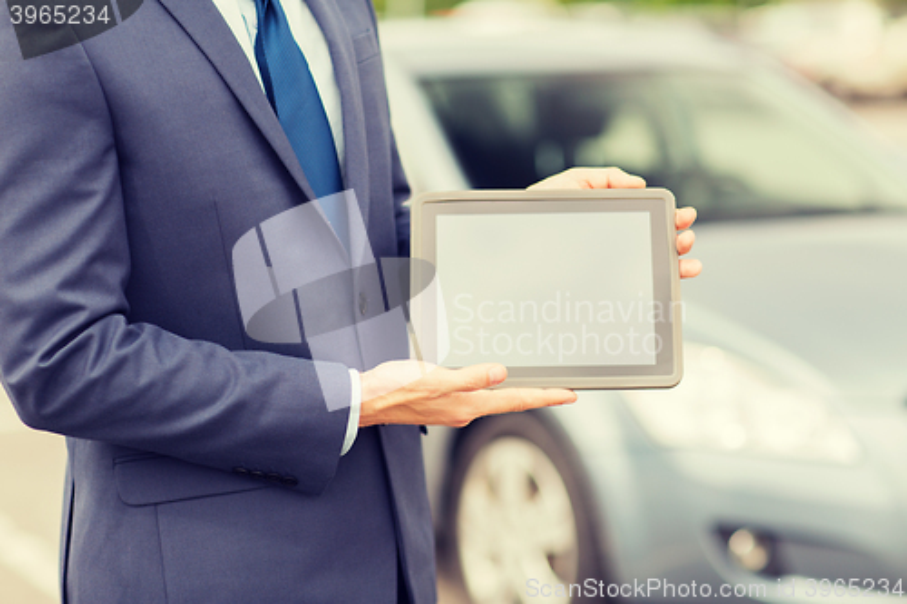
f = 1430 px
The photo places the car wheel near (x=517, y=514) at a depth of 4.3 metres.
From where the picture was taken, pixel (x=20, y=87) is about 2.2 metres away.
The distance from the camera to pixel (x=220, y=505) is 2.5 metres.
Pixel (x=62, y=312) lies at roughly 2.3 metres from the camera.
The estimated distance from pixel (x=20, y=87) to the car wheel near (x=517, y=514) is 2.4 metres.
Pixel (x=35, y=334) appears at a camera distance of 2.3 metres.
